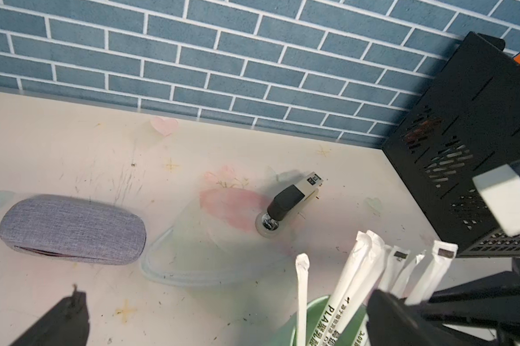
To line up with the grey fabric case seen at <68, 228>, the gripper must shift left.
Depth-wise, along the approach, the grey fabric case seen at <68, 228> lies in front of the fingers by 7.9 inches.
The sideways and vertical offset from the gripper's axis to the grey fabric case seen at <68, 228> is 7.2 inches left and 6.5 inches down.
